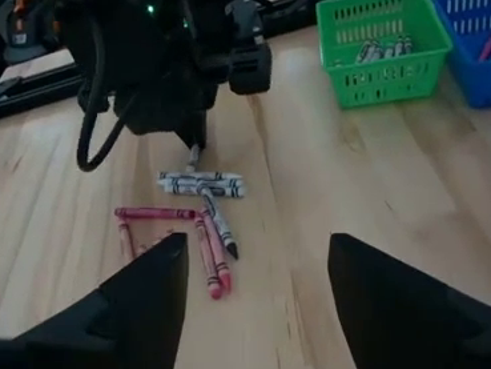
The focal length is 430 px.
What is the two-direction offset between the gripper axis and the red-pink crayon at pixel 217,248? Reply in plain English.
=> The alignment correction needed for the red-pink crayon at pixel 217,248 in the gripper frame is 19 mm to the left and 116 mm down.
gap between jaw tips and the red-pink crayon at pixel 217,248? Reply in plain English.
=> From the end effector fingertips to the red-pink crayon at pixel 217,248 it is 243 mm.
